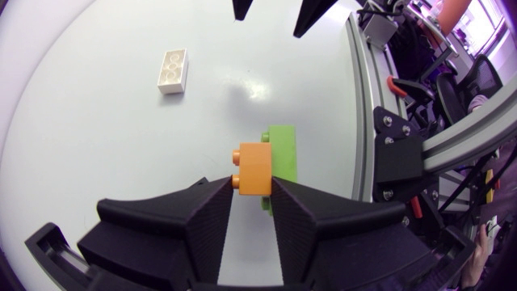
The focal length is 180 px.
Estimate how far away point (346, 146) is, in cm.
21.4
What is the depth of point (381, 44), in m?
0.256
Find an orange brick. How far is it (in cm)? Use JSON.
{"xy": [252, 156], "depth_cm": 12.3}
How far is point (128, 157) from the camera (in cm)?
18.5
